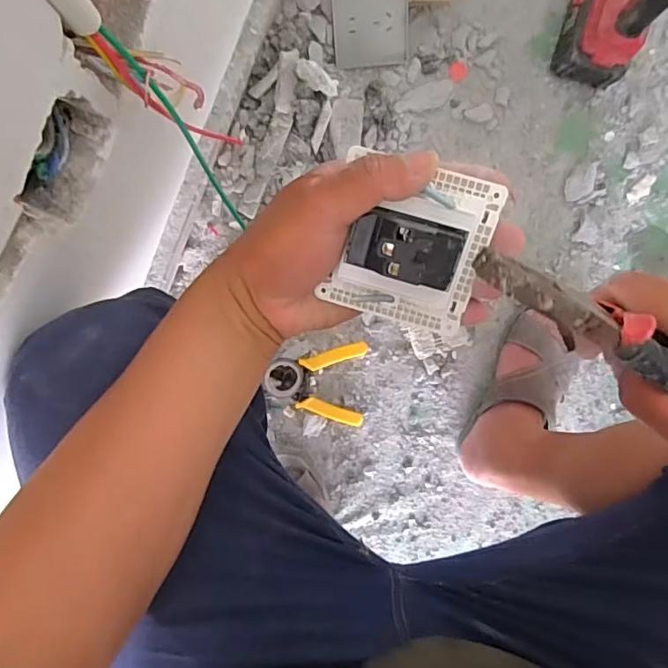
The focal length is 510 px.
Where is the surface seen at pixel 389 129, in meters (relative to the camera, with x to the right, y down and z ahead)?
(0.067, -0.247, 0.624)

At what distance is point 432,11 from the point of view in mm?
609

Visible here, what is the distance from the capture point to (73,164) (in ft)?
1.088

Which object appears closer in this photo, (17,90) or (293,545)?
(17,90)

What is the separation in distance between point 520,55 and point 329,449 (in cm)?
55.6

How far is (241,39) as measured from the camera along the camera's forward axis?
20.68 inches

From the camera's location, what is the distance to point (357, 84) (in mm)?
617

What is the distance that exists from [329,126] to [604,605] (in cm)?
53.5

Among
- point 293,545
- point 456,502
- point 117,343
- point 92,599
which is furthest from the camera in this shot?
point 456,502

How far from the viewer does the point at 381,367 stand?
68.0 centimetres

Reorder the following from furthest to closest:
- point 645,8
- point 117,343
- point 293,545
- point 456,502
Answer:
point 456,502
point 645,8
point 293,545
point 117,343

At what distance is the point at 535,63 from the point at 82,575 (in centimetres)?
70.1

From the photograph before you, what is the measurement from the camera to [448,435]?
0.703m

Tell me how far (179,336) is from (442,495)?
0.557 metres

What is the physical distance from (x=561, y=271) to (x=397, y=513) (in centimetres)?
39.8

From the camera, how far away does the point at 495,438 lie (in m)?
0.613

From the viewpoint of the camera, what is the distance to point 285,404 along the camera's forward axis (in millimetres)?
673

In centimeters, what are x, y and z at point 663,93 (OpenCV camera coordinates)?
(41.5, -30.3, 65.1)

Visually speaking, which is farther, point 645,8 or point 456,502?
point 456,502

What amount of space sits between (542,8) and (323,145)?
31.4cm

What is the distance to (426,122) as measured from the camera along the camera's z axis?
2.071 feet

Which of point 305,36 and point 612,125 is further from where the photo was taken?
point 612,125

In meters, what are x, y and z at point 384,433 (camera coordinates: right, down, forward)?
(0.069, 0.136, 0.696)
